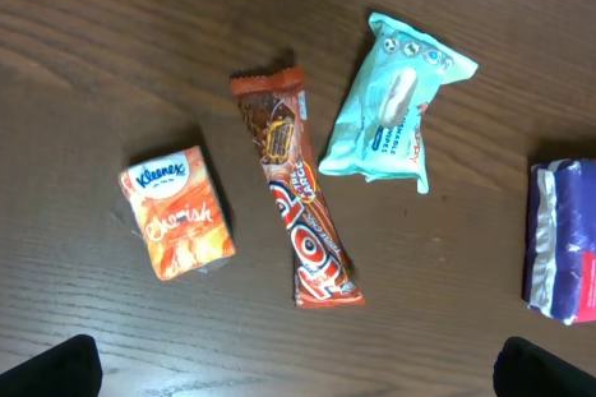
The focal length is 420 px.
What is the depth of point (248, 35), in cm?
29.3
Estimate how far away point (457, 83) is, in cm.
34.1
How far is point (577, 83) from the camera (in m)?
0.38
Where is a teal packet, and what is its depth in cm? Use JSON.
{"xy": [411, 64], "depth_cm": 28.3}
